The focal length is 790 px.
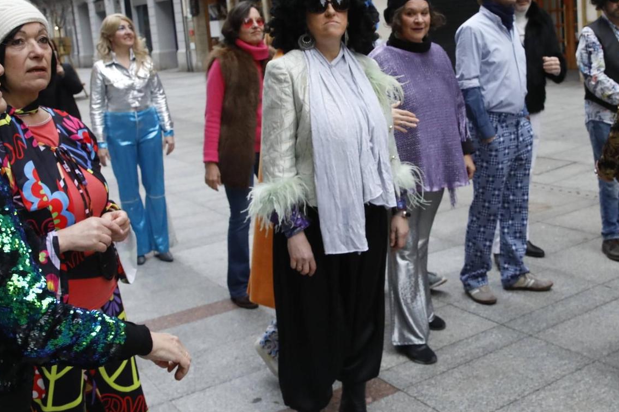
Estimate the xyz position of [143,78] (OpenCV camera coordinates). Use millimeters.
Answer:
(-1268, -982, 6166)

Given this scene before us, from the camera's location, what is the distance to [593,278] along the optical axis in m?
5.02

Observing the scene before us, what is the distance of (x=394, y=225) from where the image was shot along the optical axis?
3.37 metres

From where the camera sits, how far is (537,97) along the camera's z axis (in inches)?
201

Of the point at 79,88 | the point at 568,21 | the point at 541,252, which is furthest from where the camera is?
the point at 568,21

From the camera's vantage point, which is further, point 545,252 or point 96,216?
point 545,252

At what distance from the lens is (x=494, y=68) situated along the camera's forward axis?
456cm

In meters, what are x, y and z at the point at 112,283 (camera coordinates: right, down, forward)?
(-0.60, 0.24, 2.54)

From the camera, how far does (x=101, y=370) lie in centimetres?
250

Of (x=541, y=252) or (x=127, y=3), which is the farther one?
(x=127, y=3)

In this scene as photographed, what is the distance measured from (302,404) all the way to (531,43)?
119 inches

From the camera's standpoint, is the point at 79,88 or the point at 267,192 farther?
the point at 79,88

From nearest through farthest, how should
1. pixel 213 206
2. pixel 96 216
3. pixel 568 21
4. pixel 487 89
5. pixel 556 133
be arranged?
pixel 96 216 → pixel 487 89 → pixel 213 206 → pixel 556 133 → pixel 568 21

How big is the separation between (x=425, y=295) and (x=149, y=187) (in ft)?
9.83

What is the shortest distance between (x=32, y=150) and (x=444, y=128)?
2.34 metres

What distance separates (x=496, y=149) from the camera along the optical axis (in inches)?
184

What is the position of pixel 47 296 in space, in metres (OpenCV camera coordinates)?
(-0.54, 0.18, 1.72)

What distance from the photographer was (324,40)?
305 centimetres

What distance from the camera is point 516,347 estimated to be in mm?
4111

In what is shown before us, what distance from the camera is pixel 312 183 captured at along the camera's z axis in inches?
120

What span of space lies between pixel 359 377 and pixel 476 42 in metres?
2.21

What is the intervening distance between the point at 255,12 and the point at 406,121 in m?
1.66

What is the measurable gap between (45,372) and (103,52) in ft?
13.6
